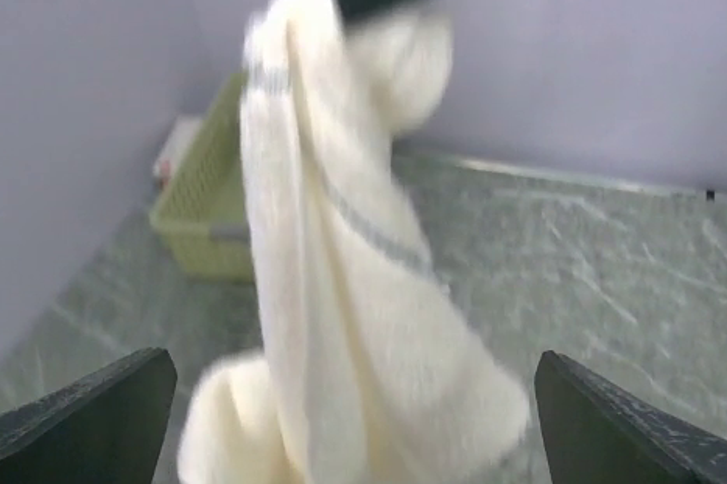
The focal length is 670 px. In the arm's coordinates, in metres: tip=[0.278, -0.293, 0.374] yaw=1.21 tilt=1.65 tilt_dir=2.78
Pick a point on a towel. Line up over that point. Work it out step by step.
Towel: at (372, 408)
Going straight down, the gripper lands at: (373, 475)
Offset right in the image: about 0.002 m
Offset up in the image: about 0.009 m
Image right, in the arm's axes = (cos(yaw), sin(yaw)) = (cos(1.21), sin(1.21)) = (0.353, 0.936)
Image up, in the arm's axes = (-sin(yaw), cos(yaw)) = (-0.936, 0.353)
Move = offset right * image right + offset up * image up = 0.002 * (0.353, 0.936) + 0.009 * (-0.936, 0.353) = (-0.008, 0.005) m
New position = tip + move = (0.278, -0.293) + (-0.008, 0.005) = (0.270, -0.288) m
Distance to move = sqrt((-0.008)^2 + 0.005^2) = 0.009 m
Already lined up (within 0.02 m)? 0.009 < 0.02, so yes
